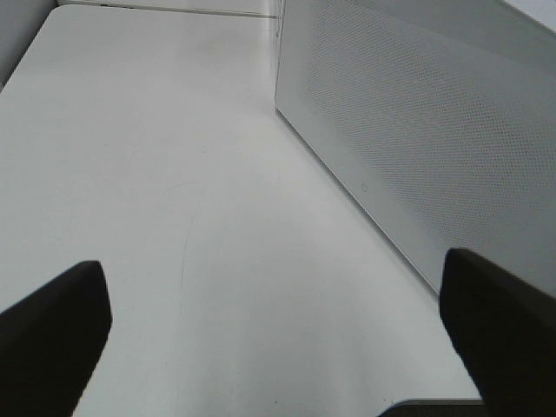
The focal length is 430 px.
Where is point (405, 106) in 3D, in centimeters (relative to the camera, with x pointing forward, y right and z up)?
(34.5, 10.3, 6.7)

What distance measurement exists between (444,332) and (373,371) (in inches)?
2.95

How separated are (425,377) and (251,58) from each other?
460mm

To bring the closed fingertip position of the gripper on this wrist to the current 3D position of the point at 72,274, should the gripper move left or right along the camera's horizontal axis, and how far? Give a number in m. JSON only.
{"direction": "left", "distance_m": 0.050}

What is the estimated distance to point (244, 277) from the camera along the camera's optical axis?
0.389 metres

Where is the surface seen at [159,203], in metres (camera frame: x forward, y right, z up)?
(0.436, -0.119, -0.014)

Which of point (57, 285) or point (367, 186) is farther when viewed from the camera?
point (367, 186)

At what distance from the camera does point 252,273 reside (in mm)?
393

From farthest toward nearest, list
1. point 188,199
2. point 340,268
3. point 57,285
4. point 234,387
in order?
point 188,199, point 340,268, point 234,387, point 57,285

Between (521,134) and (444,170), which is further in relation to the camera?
(444,170)

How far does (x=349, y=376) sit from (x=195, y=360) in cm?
12.2

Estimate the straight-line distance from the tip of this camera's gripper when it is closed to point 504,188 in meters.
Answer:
0.229

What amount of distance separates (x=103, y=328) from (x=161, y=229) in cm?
30.5

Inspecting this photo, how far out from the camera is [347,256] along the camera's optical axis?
0.411 m

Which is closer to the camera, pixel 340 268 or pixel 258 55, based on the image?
pixel 340 268

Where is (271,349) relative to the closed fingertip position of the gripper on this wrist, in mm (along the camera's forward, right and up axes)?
(228, -4, -98)

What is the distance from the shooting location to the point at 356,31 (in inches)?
14.38

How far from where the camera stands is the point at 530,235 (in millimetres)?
283

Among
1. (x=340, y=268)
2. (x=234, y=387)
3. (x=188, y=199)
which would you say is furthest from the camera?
(x=188, y=199)

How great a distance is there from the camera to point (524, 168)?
0.889 ft

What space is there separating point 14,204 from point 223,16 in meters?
0.429

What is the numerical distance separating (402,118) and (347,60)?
7.9cm

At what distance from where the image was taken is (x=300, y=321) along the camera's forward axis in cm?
36.6

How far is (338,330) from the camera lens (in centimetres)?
36.3

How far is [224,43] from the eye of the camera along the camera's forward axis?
2.091ft

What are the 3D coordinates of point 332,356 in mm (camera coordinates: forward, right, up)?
(348, 45, -135)

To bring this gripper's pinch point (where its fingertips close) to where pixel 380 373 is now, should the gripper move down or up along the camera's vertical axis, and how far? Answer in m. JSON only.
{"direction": "down", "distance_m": 0.114}
